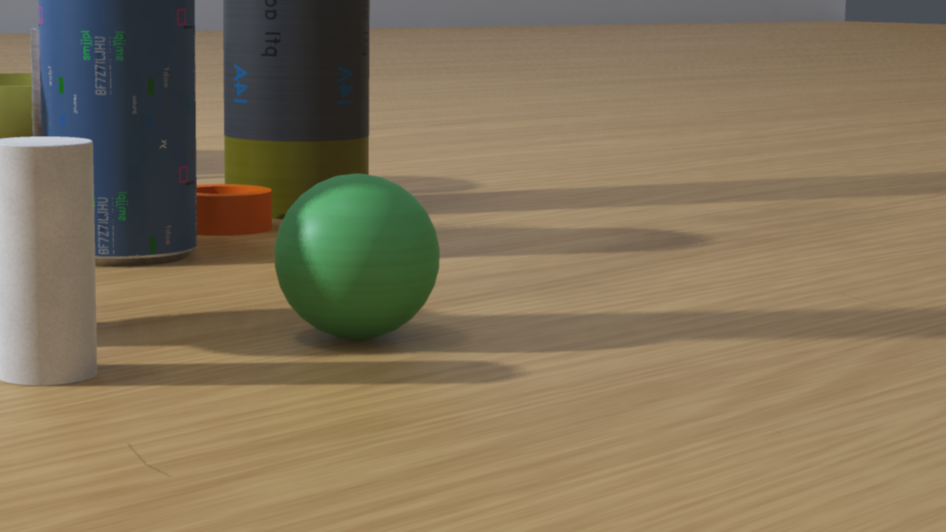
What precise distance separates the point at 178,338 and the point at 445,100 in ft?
3.95

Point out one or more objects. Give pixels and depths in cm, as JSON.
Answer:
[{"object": "cylinder", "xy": [47, 261], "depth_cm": 54.2}]

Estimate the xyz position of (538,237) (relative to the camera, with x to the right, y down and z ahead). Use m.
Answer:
(0.032, -0.014, 0.874)

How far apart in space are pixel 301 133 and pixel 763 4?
14.818ft

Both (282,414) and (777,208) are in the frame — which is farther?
(777,208)

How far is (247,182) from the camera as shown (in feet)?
3.05

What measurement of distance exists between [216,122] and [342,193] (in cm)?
93.0

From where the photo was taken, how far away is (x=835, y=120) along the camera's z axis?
163.6 cm

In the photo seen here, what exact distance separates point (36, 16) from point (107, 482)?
3.23m

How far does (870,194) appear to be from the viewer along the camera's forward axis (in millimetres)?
1069

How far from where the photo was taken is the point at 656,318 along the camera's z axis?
67.1 cm

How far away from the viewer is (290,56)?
0.91m

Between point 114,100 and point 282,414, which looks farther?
point 114,100

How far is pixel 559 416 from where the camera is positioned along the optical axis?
52.0cm

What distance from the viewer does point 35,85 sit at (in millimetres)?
969

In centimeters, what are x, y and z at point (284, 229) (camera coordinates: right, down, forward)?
(-6.3, -1.2, 61.0)

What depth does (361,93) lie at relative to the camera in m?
0.94

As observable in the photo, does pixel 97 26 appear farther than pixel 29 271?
Yes
